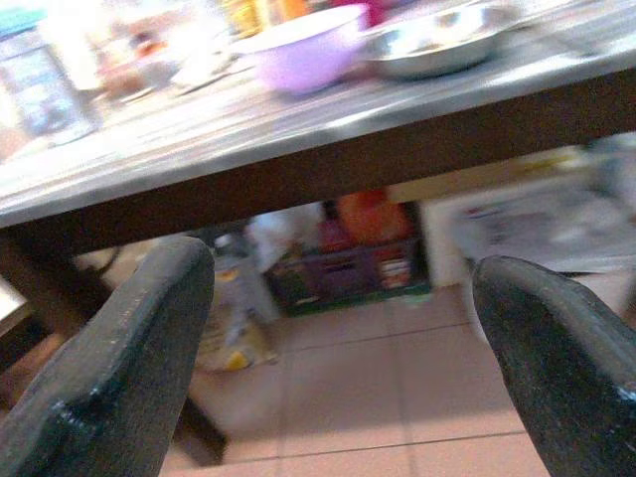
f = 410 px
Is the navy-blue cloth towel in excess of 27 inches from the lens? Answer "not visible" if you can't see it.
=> not visible
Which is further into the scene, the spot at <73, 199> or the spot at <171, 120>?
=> the spot at <171, 120>
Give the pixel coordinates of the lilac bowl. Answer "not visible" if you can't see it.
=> <303, 54>
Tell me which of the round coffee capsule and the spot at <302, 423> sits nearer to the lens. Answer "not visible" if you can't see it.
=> not visible
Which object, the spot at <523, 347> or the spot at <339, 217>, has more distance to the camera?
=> the spot at <339, 217>
